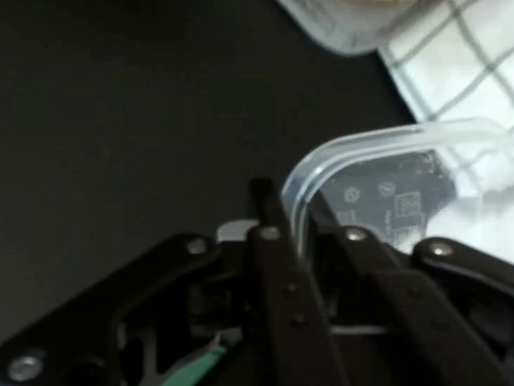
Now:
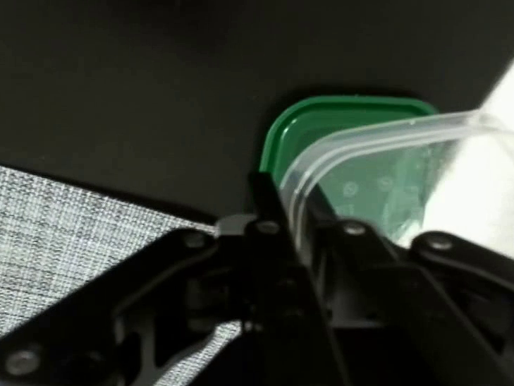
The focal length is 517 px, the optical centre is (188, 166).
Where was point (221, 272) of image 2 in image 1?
on the gripper
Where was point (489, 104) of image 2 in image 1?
hidden
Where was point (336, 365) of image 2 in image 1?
on the gripper
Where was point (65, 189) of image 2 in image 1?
out of view
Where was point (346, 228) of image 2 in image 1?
on the gripper
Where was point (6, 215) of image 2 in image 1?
out of view
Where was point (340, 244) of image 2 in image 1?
on the gripper
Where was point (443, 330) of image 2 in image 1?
on the gripper
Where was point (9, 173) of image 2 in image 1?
out of view
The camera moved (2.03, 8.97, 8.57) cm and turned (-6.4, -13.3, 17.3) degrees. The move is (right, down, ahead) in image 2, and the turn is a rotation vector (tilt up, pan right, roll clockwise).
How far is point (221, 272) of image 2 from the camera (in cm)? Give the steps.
In image 1: it moves with the camera, so can't triangulate
Depth ~ 11.9 cm
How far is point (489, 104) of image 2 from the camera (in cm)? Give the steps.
In image 1: hidden, so can't triangulate
Depth ~ 26.3 cm
